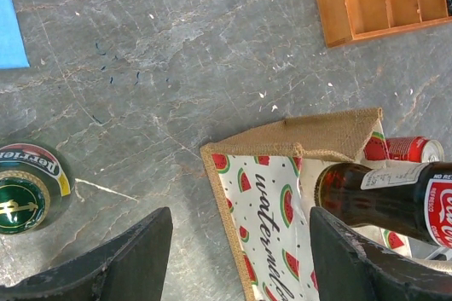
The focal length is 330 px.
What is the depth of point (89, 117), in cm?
32.3
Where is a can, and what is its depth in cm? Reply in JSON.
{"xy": [420, 148], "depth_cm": 42.8}
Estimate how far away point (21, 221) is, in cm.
14.1
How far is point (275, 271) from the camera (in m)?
0.35
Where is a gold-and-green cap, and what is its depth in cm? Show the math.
Location: (12, 199)
Endpoints: (12, 170), (12, 234)
Size in pixels = 234 - 170 = 64 px
Real size ~ 2.7 cm
Distance = focal length * real size / size in pixels = 330 * 2.7 / 64 = 13.9 cm
